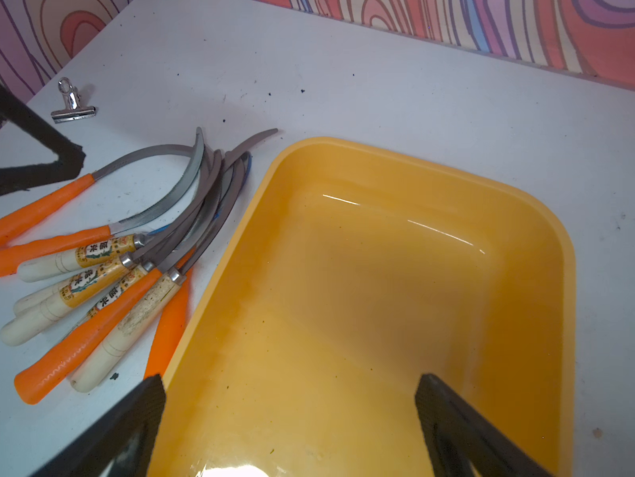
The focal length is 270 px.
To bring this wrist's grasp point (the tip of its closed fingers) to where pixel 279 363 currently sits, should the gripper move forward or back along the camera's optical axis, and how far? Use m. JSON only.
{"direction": "forward", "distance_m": 0.154}

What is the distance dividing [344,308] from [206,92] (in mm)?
351

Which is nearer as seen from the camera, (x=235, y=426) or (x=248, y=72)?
(x=235, y=426)

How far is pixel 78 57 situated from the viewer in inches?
16.57

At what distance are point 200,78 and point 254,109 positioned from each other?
112mm

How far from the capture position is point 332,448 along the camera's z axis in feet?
0.739

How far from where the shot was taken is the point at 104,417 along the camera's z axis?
6.8 cm

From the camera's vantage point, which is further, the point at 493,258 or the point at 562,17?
the point at 562,17

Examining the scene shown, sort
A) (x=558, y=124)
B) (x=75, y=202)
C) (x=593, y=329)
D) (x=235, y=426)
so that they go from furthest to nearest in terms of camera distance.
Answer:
1. (x=558, y=124)
2. (x=75, y=202)
3. (x=593, y=329)
4. (x=235, y=426)

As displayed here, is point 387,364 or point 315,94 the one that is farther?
point 315,94

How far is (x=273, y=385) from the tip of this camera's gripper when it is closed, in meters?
0.169

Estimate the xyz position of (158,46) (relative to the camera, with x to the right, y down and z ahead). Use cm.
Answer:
(-27.0, -30.2, 42.6)

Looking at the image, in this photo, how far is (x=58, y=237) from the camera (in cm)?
29.3

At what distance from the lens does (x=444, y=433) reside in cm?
8.3

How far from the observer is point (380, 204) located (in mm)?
295

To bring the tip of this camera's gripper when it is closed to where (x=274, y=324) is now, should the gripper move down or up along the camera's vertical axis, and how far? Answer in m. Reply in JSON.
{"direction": "down", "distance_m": 0.029}

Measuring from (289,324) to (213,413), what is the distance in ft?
0.327

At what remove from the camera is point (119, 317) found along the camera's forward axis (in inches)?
10.02

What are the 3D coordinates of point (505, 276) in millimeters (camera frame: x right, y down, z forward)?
(178, 34, 273)

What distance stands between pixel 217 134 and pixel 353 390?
1.084ft

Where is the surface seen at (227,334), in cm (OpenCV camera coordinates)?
(-8.7, 8.6, 24.9)

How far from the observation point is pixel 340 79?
0.393 m

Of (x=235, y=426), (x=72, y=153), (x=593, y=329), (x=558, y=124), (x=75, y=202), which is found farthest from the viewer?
(x=558, y=124)

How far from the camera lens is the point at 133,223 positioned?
0.306 m

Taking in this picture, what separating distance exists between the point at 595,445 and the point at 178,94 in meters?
0.577

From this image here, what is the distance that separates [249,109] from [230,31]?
0.175 metres

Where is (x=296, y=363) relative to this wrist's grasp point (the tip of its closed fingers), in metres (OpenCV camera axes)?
(-0.013, 0.058, 0.154)
